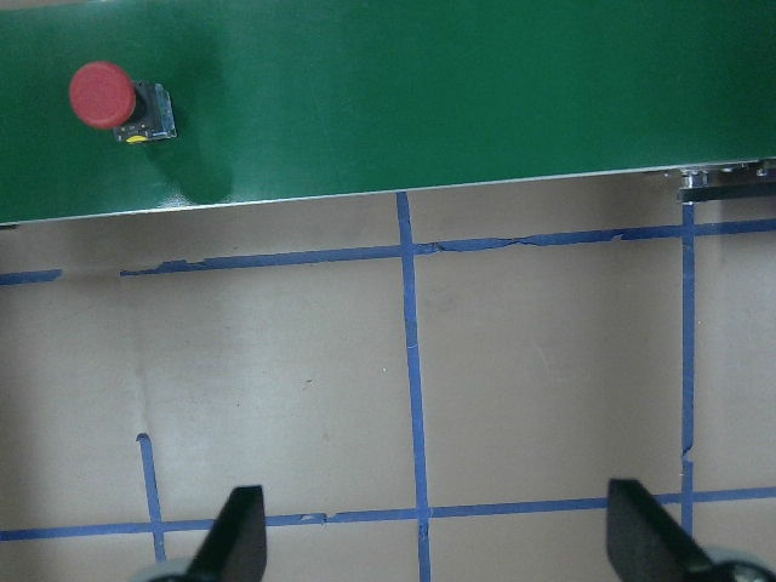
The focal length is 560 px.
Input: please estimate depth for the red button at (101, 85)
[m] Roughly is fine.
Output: 0.34 m
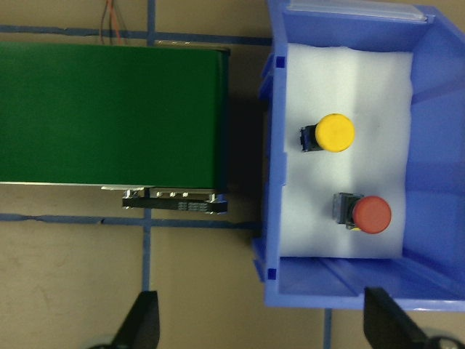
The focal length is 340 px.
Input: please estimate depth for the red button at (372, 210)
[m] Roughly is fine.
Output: 0.33 m
